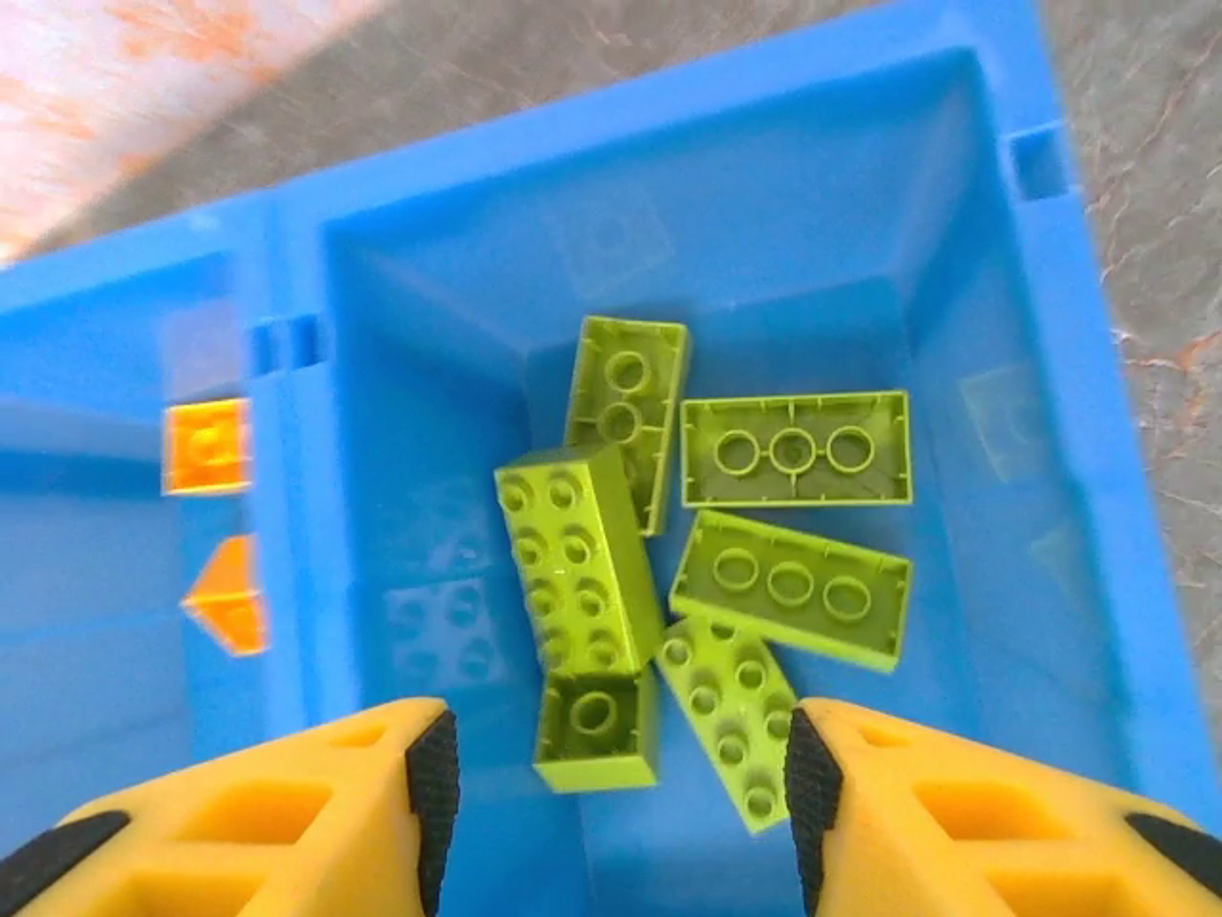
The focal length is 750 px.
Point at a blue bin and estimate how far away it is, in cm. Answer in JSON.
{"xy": [846, 195], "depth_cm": 17.2}
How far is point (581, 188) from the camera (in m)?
0.16
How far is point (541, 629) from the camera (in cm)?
22.1
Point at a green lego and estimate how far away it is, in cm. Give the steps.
Position in the image: (778, 449)
Edge pixels: (681, 452), (909, 447)
Span in pixels = sqrt((909 - 681)^2 + (452 - 447)^2) = 228 px
Physical span ≈ 6.3 cm
Distance from the camera = focal length * physical span / span in pixels = 750 * 6.3 / 228 = 20.7 cm
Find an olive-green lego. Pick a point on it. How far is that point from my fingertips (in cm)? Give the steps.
Where the fingertips would meet: pixel (621, 733), depth ≈ 9.3 cm
Olive-green lego: pixel (579, 549), depth ≈ 21.1 cm
Forward = object depth - fingertip depth = 21.1 - 9.3 = 11.8 cm
Right of the fingertips ≈ -1.1 cm
Down from the fingertips ≈ -0.8 cm
Total distance = sqrt(forward^2 + right^2 + down^2) = sqrt(11.8^2 + (-1.1)^2 + (-0.8)^2) = 11.9 cm
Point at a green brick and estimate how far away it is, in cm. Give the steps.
Position in the image: (804, 591)
Edge pixels: (683, 561), (903, 617)
Span in pixels = sqrt((903 - 683)^2 + (617 - 561)^2) = 227 px
Physical span ≈ 6.3 cm
Distance from the camera = focal length * physical span / span in pixels = 750 * 6.3 / 227 = 20.8 cm
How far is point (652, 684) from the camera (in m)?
0.23
